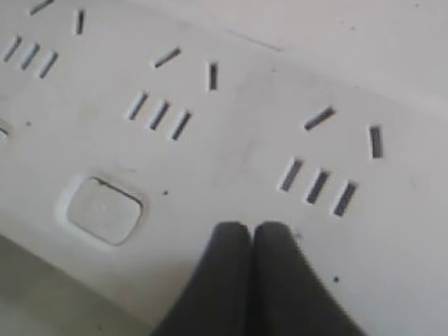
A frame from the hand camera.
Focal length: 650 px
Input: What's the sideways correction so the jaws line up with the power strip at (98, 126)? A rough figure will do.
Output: 3 centimeters left, more or less.
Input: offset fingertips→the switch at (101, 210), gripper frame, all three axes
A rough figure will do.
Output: 3 centimeters left, 1 centimeter up and 1 centimeter forward from the fingertips.
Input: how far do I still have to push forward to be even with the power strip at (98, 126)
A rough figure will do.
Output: Close to 3 centimeters.
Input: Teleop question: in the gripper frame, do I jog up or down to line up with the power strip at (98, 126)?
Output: For pointing at the power strip at (98, 126), the required vertical shift in the end effector's frame is up.
